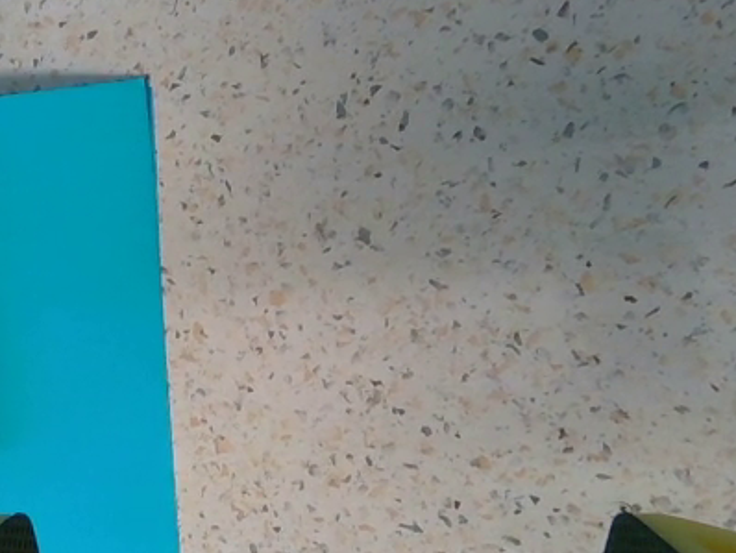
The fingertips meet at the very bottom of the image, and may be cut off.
Relative to the jaws, the side-to-side position of the sharply focused blue paper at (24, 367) is 84mm to the left.
The sharply focused blue paper is at a depth of 209mm.
